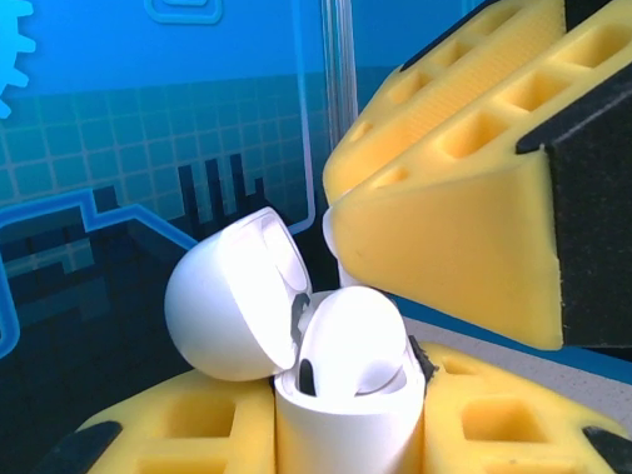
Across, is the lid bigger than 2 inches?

no

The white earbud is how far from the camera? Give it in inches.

approx. 3.0 inches

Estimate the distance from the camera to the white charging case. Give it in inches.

approx. 2.6 inches

